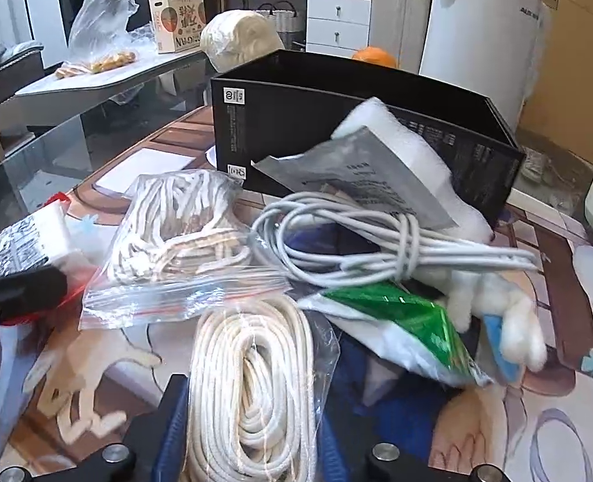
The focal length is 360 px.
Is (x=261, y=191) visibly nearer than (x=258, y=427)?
No

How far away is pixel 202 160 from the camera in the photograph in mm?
260

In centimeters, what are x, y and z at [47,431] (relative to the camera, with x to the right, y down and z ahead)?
(-9.7, 7.2, 9.9)

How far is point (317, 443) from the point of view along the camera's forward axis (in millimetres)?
91

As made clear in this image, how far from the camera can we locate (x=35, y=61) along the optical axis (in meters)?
1.319

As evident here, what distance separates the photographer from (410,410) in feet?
0.412

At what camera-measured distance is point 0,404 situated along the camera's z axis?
0.333 feet

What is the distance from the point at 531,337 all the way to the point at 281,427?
10.3cm

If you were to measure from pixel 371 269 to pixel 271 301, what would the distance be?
0.138 feet

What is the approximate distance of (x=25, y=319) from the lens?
12.1 centimetres

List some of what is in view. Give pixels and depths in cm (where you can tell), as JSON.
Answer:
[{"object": "green-and-white packet", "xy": [400, 332], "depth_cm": 12.1}, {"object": "white plush toy", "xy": [517, 328], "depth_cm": 11.7}, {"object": "bundled white cable", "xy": [378, 244]}, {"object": "grey pouch", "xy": [355, 168], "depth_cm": 13.3}, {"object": "black box", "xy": [295, 121], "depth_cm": 18.9}]

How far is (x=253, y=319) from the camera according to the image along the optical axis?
0.125m

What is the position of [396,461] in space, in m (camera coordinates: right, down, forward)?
(0.025, 0.049, 0.068)

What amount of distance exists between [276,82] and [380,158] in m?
0.192

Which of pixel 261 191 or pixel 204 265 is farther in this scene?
pixel 261 191

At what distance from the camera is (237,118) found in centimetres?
19.8

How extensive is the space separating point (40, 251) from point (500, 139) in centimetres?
25.6

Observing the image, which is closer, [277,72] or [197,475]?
[197,475]
